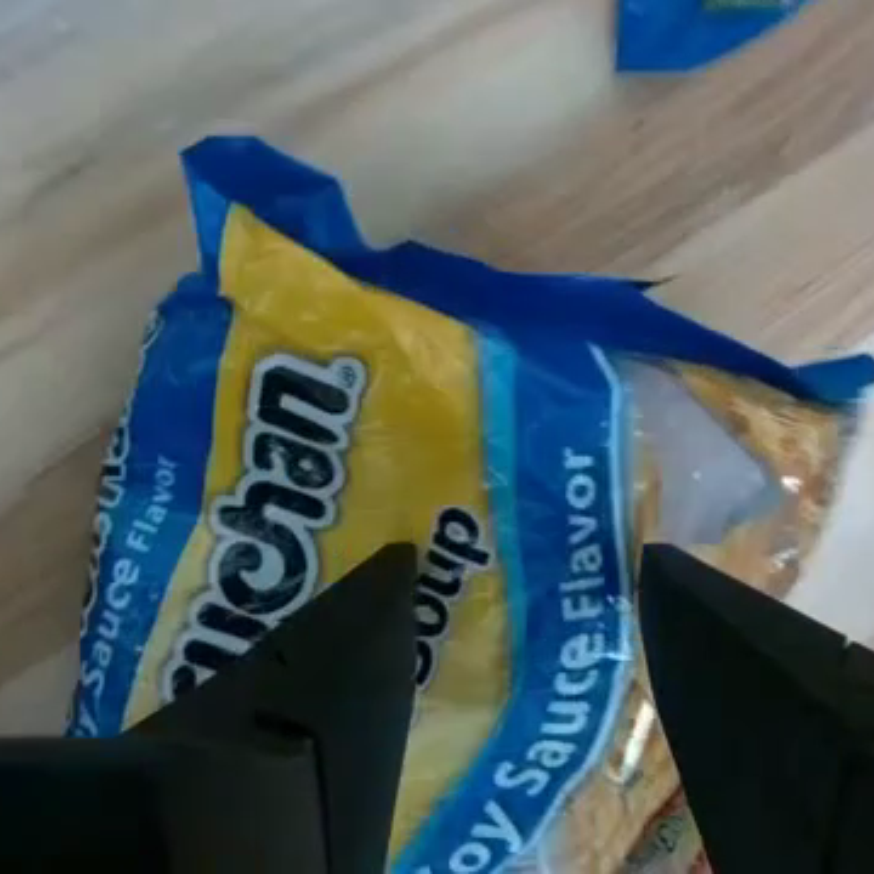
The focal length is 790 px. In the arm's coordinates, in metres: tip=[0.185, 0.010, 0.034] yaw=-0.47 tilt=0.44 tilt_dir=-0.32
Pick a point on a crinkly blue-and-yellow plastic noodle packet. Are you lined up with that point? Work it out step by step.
Crinkly blue-and-yellow plastic noodle packet: at (450, 559)
Going straight down, the gripper lands at: (522, 576)
Offset right in the image: about -0.009 m
Offset up in the image: about 0.002 m
Image right, in the arm's axes = (cos(yaw), sin(yaw)) = (cos(-0.47), sin(-0.47)) = (0.892, -0.453)
Image up, in the arm's axes = (-sin(yaw), cos(yaw)) = (0.453, 0.892)
Move = offset right * image right + offset up * image up = -0.009 * (0.892, -0.453) + 0.002 * (0.453, 0.892) = (-0.007, 0.006) m
Target = tip + move = (0.185, 0.010) + (-0.007, 0.006) = (0.178, 0.016) m
Length of the move = sqrt((-0.007)^2 + 0.006^2) = 0.009 m
Lined up (within 0.02 m)? 0.009 < 0.02, so yes
